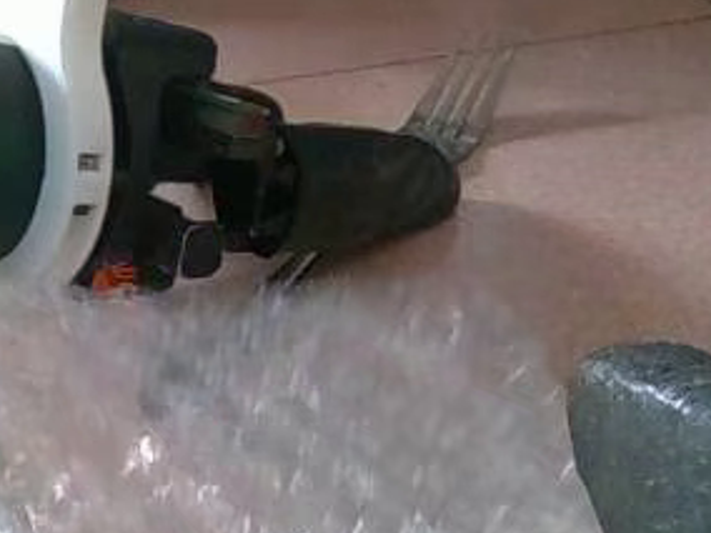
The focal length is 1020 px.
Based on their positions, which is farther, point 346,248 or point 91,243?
point 346,248

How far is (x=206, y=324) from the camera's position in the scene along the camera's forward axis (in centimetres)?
23.2

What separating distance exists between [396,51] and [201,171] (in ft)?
0.577

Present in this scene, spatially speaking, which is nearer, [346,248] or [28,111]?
[28,111]

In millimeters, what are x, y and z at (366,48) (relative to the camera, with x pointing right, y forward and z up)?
(3, 391, 82)

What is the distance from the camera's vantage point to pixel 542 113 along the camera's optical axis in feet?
1.110

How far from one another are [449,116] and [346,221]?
0.104m

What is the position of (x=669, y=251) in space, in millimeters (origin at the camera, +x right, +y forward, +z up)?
(79, 270, 3)

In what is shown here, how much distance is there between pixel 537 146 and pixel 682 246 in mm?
64

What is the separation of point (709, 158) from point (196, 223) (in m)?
0.164

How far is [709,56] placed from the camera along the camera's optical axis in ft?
1.196

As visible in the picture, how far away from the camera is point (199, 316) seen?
0.767ft

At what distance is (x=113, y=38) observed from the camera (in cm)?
20.1

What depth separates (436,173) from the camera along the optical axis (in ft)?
0.903

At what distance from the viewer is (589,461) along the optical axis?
100 mm

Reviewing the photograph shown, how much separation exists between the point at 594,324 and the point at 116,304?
11.4cm

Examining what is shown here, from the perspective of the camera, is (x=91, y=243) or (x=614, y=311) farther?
(x=614, y=311)

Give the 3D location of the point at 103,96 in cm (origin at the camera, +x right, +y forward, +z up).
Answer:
(-4.8, 19.0, 3.3)

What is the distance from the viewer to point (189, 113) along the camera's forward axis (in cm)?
21.5

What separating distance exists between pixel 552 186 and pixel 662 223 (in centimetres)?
3.3

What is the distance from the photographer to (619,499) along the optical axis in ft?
0.308
